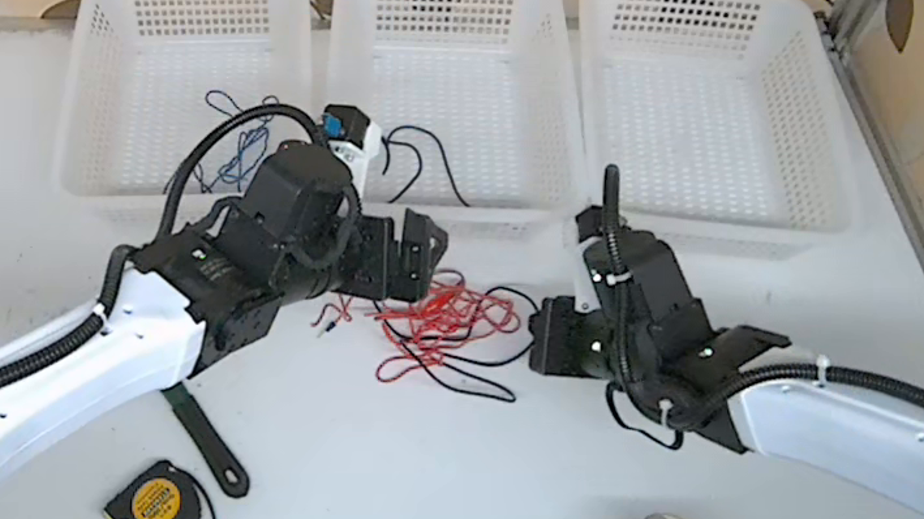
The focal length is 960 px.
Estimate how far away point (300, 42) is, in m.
1.074
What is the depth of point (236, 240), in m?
0.645
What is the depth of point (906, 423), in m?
0.524
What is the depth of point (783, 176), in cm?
105.0
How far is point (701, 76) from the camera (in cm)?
116.5
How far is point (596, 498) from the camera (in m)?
0.850
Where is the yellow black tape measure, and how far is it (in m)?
(162, 507), 0.819 m
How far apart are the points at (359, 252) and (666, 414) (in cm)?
24.4
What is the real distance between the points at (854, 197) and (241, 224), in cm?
64.5
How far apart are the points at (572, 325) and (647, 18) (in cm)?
48.0
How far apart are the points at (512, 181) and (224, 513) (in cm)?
46.6
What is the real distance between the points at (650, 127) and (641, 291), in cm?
47.6
